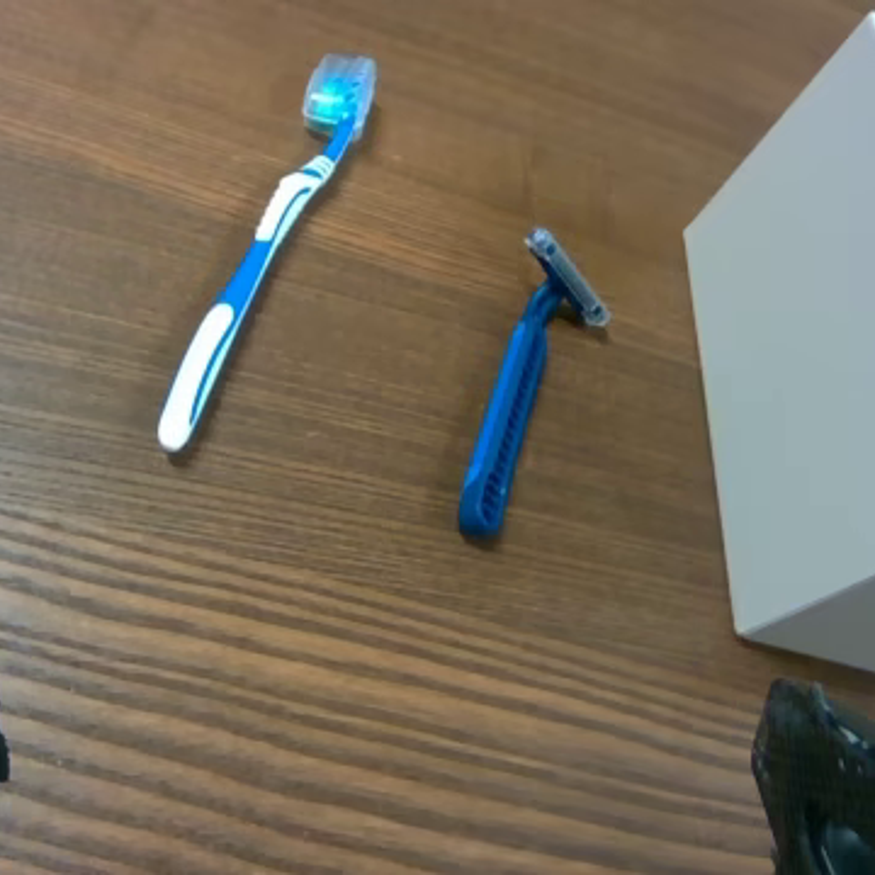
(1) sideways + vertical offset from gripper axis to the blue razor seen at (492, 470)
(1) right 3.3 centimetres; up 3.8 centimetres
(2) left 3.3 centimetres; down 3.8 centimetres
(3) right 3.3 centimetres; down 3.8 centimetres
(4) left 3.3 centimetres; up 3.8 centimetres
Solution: 3
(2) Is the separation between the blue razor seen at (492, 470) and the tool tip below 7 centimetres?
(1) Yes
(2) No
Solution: 2
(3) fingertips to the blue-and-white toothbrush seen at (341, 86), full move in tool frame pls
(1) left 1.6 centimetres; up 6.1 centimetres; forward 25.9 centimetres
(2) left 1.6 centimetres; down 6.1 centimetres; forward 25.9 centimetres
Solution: 1
